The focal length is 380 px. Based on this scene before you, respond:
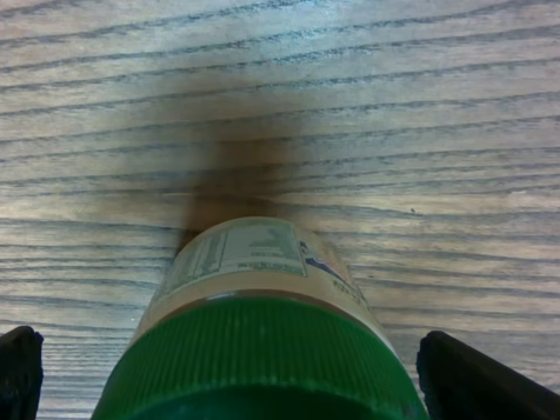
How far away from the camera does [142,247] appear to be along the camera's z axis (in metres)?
0.132

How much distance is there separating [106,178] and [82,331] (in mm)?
61

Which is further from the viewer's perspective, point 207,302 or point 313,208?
point 313,208

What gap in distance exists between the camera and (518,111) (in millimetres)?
130

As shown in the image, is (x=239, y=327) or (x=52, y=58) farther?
(x=52, y=58)

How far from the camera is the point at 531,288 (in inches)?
5.76

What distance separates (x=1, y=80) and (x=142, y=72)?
4.7 centimetres

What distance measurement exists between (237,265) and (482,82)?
3.89 inches

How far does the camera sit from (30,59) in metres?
0.114

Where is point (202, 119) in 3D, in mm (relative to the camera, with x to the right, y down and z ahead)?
(-25, -30, 123)

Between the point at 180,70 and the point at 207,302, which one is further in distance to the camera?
the point at 180,70

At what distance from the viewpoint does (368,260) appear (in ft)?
0.457

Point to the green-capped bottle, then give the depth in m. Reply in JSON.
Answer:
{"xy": [257, 340], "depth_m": 0.064}

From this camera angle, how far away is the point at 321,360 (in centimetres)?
6.3

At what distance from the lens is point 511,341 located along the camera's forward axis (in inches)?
5.96

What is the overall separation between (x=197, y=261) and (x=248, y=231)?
0.82 inches

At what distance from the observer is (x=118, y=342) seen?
0.140 m

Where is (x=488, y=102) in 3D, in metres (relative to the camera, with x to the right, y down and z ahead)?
(0.066, -0.034, 0.129)

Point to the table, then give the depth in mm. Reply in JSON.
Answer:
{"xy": [455, 139], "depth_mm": 131}
